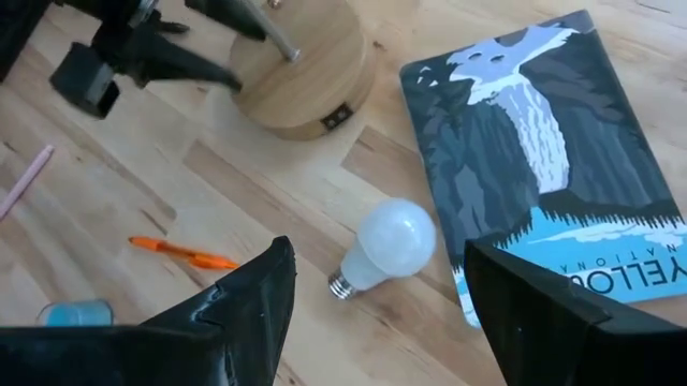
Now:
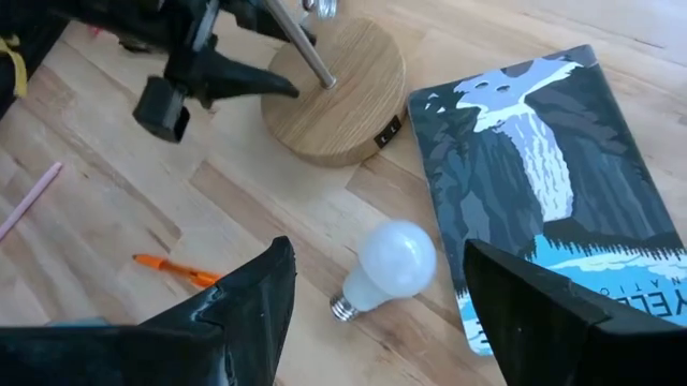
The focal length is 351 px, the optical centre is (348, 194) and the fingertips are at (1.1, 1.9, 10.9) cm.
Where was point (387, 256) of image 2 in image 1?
[387, 238]
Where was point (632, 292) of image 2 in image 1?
[628, 261]
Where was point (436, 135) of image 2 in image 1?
[429, 109]
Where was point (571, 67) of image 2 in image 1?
[567, 33]
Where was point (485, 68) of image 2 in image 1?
[479, 37]
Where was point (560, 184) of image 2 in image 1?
[556, 155]
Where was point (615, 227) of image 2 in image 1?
[611, 197]
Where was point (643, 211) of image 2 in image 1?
[640, 180]
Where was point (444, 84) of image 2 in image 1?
[437, 56]
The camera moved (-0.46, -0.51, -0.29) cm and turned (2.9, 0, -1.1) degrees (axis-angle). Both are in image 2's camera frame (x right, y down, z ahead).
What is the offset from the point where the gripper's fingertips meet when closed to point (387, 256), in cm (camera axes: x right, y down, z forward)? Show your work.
In image 1: (387, 238)
Lens distortion: small
Corrected for the turn = (387, 238) rotated by (-2.9, 0, 1.1) degrees = (386, 257)
Parallax in x = 386 - 387 = -1 px, too small to triangulate
Depth ≈ 23.7 cm
Right of the camera = (x - centre x) * depth / focal length = (387 - 348) * 23.7 / 351 = 2.6 cm
Down from the camera = (y - centre y) * depth / focal length = (256 - 194) * 23.7 / 351 = 4.2 cm
From the fingertips = (right, down, depth) - fingertips = (2.6, 4.2, 23.7) - (1.1, 1.9, 10.9) = (1.5, 2.3, 12.8) cm
Between the fingers? no
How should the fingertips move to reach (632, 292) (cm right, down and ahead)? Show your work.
In image 1: (628, 261)
Lens distortion: small
Corrected for the turn = (628, 261) rotated by (-2.9, 0, 1.1) degrees = (630, 285)
Parallax in y = 285 - 292 = -7 px, too small to triangulate
Depth ≈ 23.1 cm
Right of the camera ≈ 19.0 cm
Down from the camera ≈ 6.6 cm
From the fingertips = (right, down, depth) - fingertips = (19.0, 6.6, 23.1) - (1.1, 1.9, 10.9) = (17.9, 4.7, 12.2) cm
Between the fingers? no
